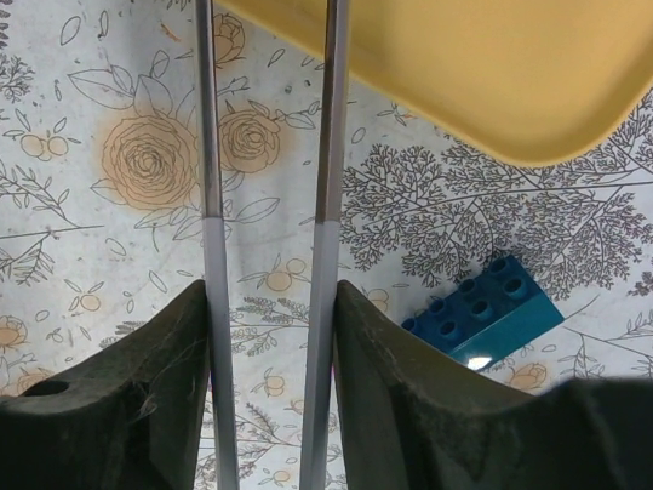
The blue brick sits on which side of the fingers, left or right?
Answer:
right
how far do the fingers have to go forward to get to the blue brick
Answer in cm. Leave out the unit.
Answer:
2.7
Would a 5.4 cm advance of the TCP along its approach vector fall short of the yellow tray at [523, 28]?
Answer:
yep
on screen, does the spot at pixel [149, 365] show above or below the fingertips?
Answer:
below
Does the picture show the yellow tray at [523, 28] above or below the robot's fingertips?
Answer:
above
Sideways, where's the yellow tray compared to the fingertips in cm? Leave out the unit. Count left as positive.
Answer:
-9.2
